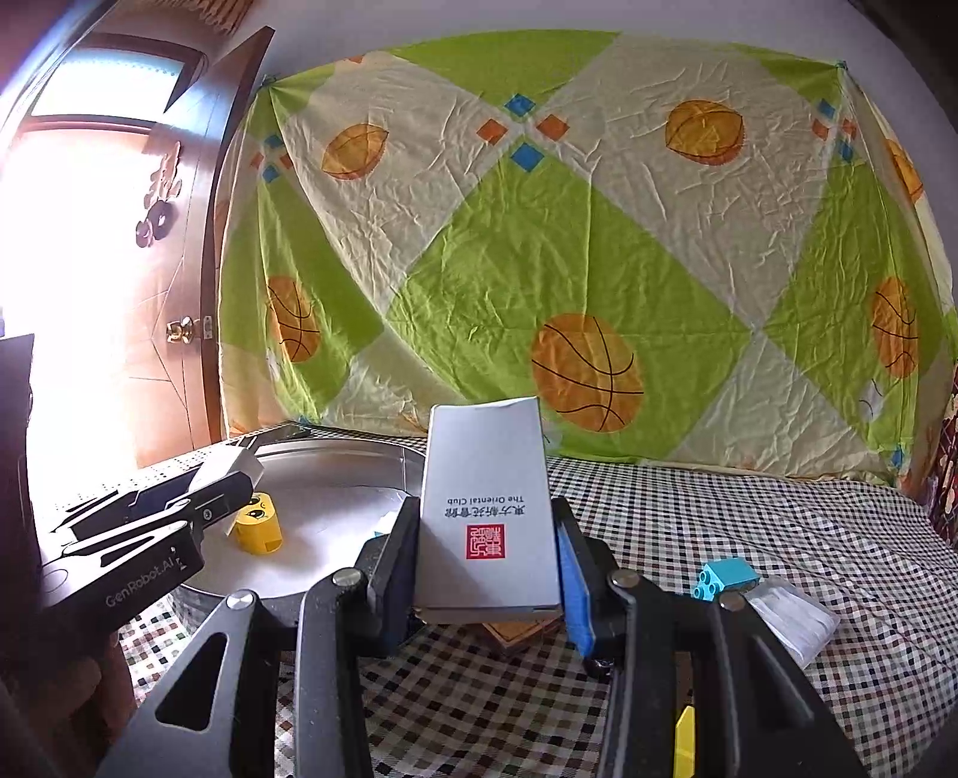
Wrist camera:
Tell me if the white box at (487, 563) is wider than 2.7 centimetres.
Answer: Yes.
Give me the depth of the white box at (487, 563). Use cm. Roughly is fine. Just the number.
Answer: 10
